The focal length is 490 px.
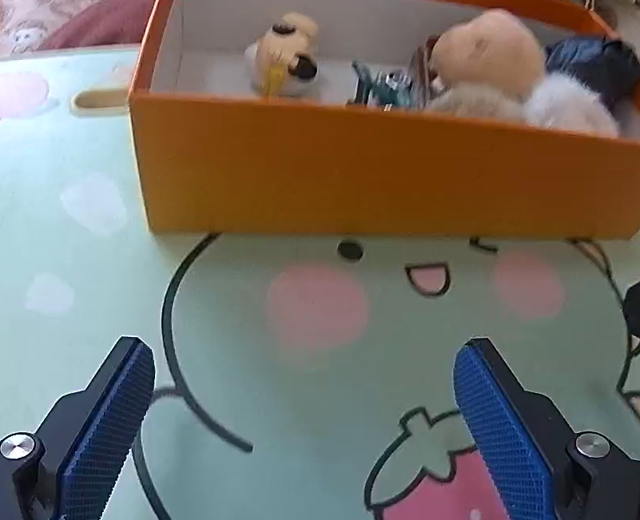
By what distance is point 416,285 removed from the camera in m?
0.19

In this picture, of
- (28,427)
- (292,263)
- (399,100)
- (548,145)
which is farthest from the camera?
(399,100)

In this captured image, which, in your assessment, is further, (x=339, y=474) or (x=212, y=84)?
(x=212, y=84)

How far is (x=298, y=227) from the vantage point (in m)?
0.19

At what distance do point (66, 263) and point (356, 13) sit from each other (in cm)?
19.4

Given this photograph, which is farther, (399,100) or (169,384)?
(399,100)

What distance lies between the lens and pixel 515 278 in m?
0.20

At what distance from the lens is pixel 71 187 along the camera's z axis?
0.629 ft

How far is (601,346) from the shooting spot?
0.627ft

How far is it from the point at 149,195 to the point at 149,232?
2.1 cm

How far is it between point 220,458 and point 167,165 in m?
0.10

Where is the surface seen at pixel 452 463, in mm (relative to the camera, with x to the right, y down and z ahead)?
(45, 70, 154)

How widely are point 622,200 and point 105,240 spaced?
226 millimetres

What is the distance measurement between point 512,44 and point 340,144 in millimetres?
115

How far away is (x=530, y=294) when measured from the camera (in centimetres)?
20.0

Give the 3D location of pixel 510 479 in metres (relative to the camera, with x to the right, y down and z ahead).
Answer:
(0.036, 0.042, 0.081)

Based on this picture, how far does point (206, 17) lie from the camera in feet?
0.77

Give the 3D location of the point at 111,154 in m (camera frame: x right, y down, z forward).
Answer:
(-0.094, -0.047, 0.205)

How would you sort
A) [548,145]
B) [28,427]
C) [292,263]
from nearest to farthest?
1. [28,427]
2. [548,145]
3. [292,263]

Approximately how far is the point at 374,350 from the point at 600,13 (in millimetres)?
1234

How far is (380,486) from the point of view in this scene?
14.7 centimetres

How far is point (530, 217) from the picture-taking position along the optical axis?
20.1cm

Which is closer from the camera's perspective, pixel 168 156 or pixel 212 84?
pixel 168 156
